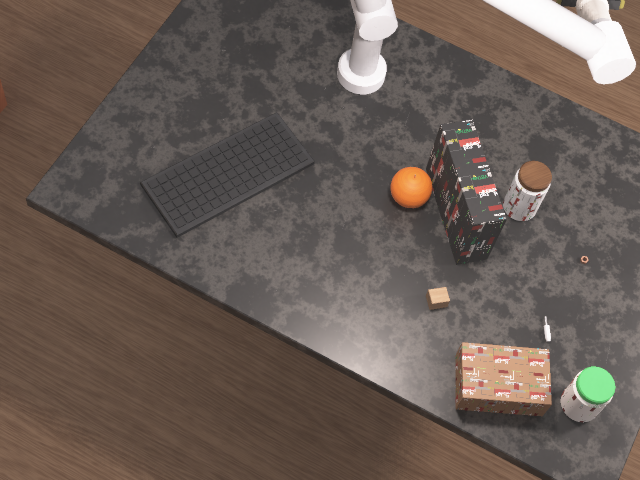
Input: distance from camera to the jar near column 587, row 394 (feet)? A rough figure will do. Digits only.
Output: 6
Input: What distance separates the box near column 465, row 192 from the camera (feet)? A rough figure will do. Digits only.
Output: 6
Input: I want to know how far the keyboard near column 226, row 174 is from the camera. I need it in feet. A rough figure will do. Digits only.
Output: 7
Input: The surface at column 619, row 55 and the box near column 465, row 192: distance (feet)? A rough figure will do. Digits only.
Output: 1
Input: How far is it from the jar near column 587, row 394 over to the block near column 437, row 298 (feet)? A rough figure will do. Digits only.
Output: 1
